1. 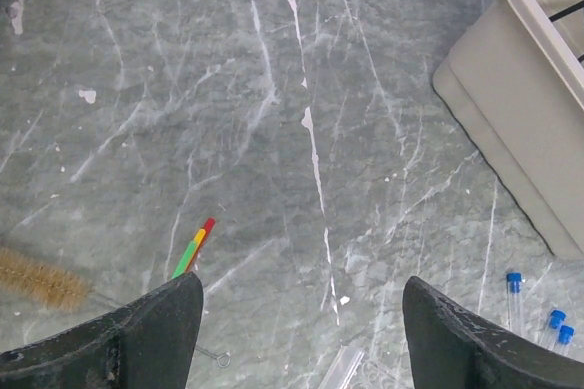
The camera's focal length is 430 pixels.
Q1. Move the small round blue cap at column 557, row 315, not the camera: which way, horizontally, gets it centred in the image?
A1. left

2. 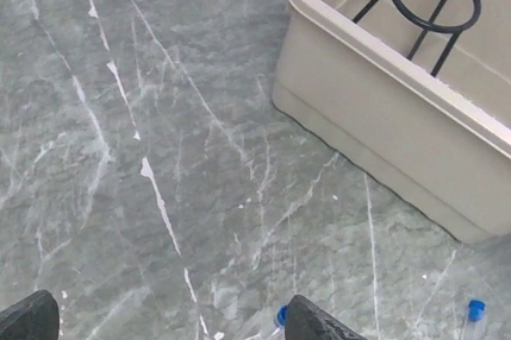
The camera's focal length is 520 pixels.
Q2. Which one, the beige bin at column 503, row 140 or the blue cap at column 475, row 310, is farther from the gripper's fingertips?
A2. the blue cap

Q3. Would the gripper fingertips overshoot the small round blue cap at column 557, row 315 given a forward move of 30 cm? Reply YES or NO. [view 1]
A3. YES

